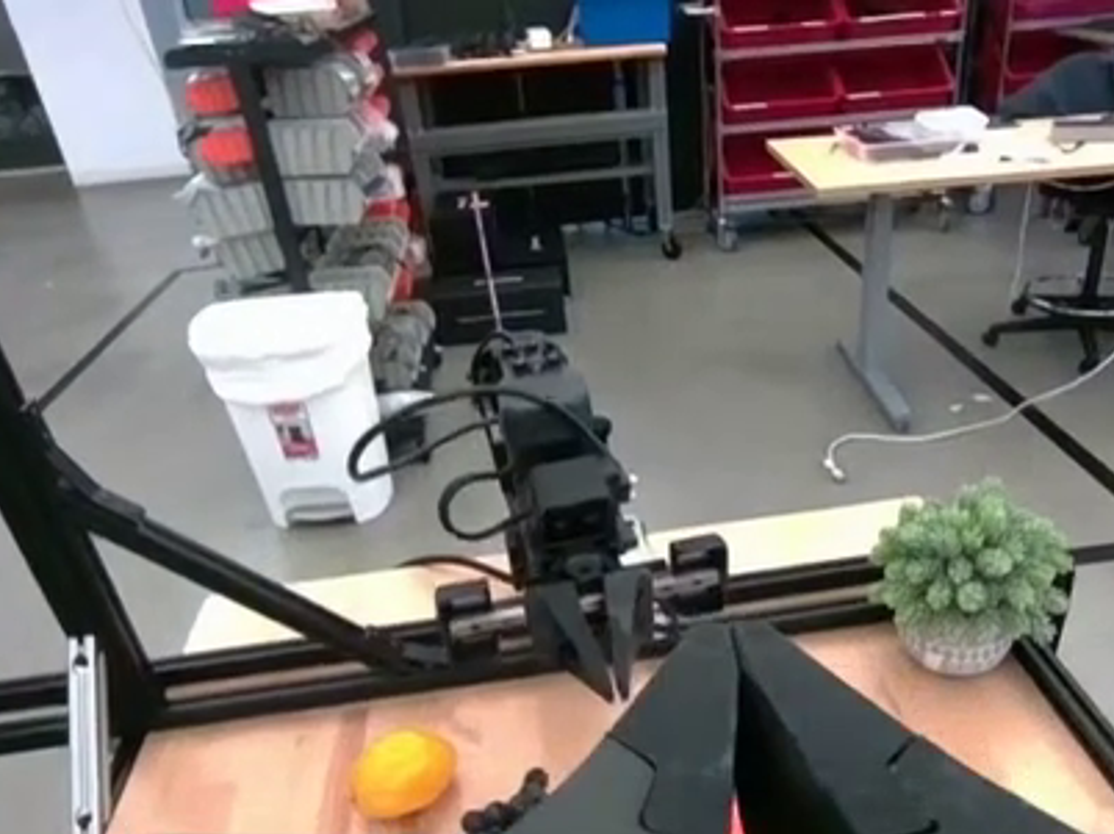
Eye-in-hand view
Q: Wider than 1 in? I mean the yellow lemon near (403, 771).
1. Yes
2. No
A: 1.
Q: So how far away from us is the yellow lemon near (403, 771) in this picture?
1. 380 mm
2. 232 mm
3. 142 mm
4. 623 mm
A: 4.
